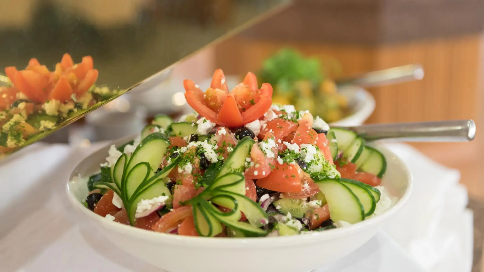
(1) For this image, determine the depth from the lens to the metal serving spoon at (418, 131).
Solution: Around 48.1 cm.
